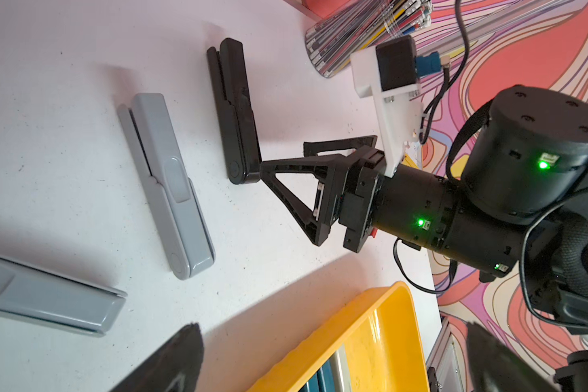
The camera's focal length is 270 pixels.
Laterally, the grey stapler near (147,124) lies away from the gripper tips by 14.0 centimeters left.
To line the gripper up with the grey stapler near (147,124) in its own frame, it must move 3.4 centimeters up.
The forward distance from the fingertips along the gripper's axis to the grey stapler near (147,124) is 14.4 centimeters.
